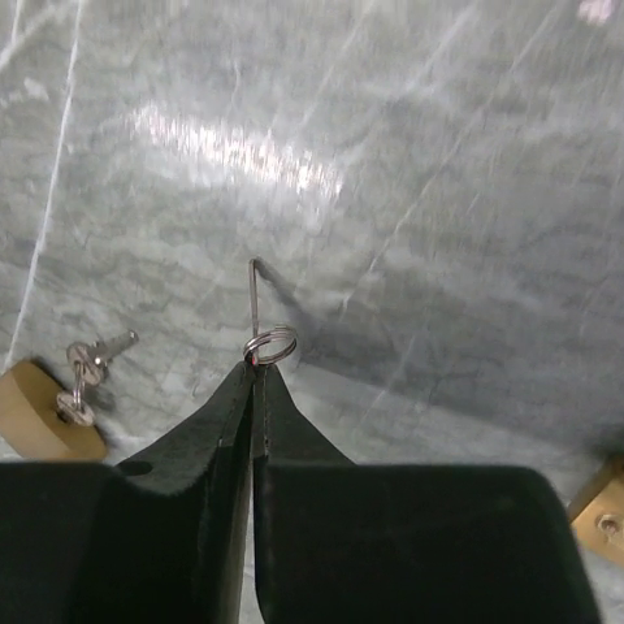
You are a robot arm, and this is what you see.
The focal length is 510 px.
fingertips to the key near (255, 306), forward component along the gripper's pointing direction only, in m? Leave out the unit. 0.019
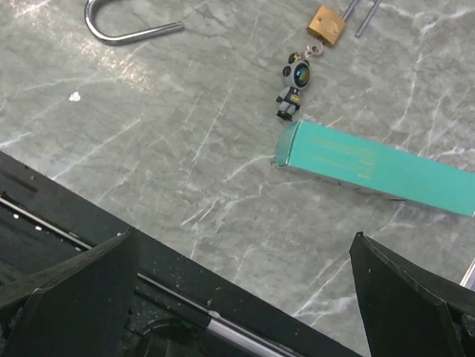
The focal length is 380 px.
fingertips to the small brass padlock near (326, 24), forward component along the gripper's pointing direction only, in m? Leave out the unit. 0.270
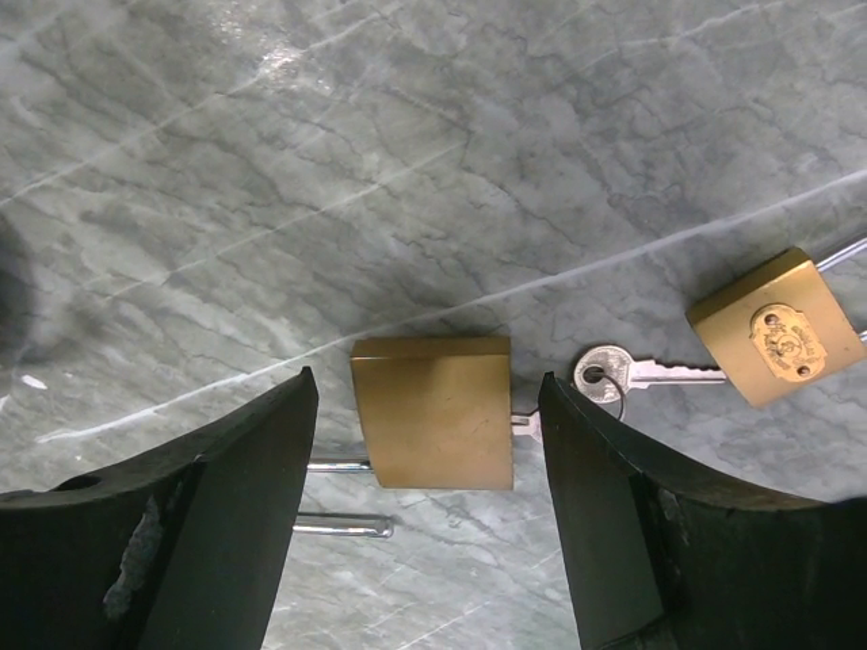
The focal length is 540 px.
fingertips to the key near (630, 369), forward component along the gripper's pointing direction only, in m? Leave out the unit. 0.010
